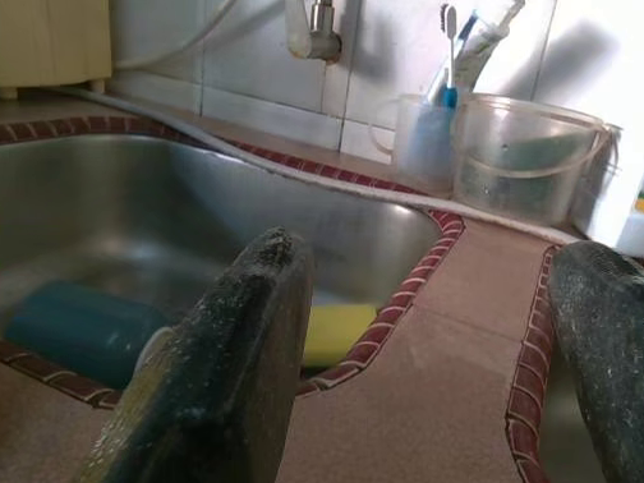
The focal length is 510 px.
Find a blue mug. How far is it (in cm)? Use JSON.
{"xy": [90, 331], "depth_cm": 37.1}
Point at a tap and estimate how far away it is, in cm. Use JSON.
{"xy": [308, 42], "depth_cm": 49.6}
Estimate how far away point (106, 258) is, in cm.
55.8
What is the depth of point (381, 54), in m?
0.55
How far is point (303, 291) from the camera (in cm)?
8.9
